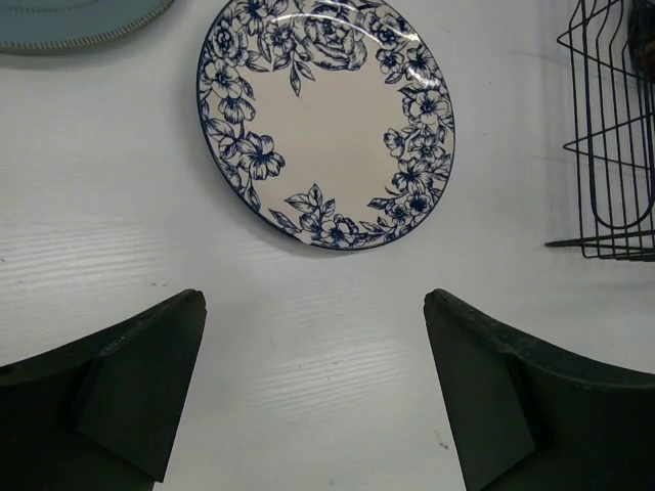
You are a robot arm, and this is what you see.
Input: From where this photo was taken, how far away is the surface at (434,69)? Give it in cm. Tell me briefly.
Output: From where the picture was taken, the surface at (434,69) is about 34.6 centimeters away.
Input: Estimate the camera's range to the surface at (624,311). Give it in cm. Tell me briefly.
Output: The surface at (624,311) has a depth from the camera of 46.5 centimeters.
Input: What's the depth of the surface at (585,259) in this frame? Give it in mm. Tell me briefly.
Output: The distance between the lens and the surface at (585,259) is 444 millimeters.
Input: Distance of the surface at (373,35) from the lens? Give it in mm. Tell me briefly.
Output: Relative to the camera, the surface at (373,35) sits at a depth of 337 millimeters.
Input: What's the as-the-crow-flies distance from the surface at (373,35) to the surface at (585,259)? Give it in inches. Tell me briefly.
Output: The 3D distance between the surface at (373,35) and the surface at (585,259) comes to 13.1 inches.
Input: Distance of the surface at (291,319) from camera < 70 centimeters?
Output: Yes
